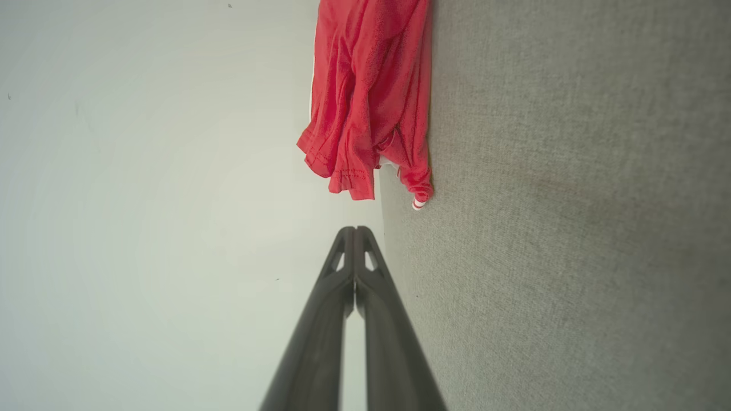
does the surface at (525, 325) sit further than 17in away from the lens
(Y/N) N.
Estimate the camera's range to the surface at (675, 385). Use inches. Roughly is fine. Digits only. 5
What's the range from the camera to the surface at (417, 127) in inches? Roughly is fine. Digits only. 12
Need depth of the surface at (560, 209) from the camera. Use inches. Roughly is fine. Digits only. 7
